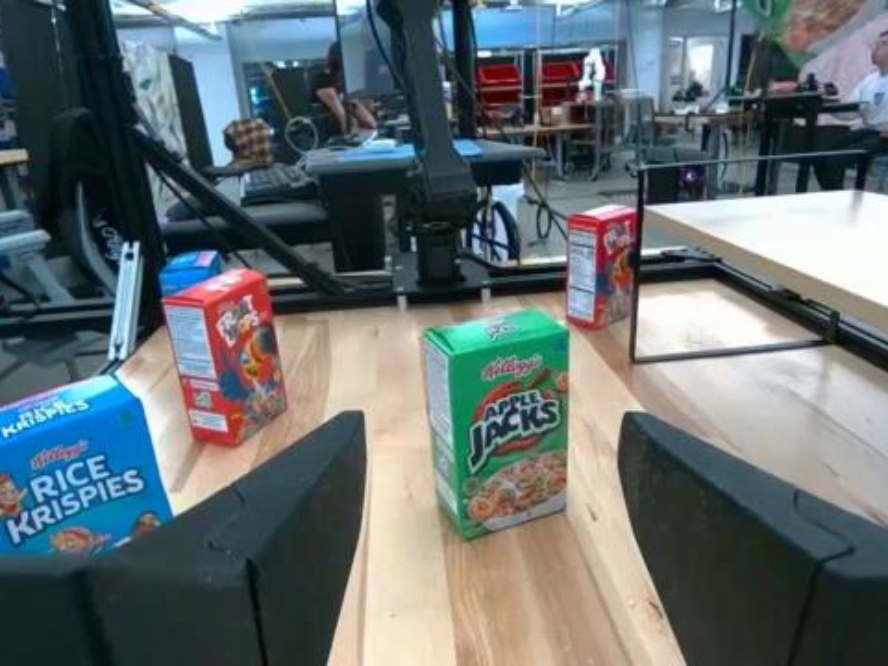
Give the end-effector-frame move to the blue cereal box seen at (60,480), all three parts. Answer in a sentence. You'd move 18.2 cm to the left, 9.8 cm down and 13.2 cm forward.
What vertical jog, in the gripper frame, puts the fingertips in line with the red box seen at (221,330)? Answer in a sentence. The gripper's vertical error to the red box seen at (221,330), expressed in its own frame, is 9.3 cm down.
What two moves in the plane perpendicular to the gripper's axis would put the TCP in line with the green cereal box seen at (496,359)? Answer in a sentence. The sideways and vertical offset from the gripper's axis to the green cereal box seen at (496,359) is 1.8 cm to the right and 6.6 cm down.
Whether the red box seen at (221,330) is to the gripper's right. no
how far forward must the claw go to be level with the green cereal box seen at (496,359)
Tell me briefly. 19.7 cm along the approach axis.
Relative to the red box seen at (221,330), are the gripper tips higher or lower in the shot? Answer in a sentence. In the shot, the gripper tips appear lower than the red box seen at (221,330).
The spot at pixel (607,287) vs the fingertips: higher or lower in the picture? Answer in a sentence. In the picture, the spot at pixel (607,287) appears higher than the fingertips.
